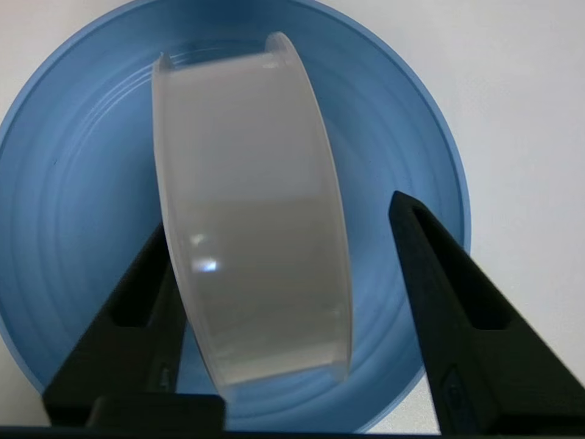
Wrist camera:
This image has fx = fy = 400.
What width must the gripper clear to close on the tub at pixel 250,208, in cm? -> around 4.1 cm
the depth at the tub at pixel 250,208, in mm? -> around 89 mm
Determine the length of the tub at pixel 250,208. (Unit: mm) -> around 86 mm
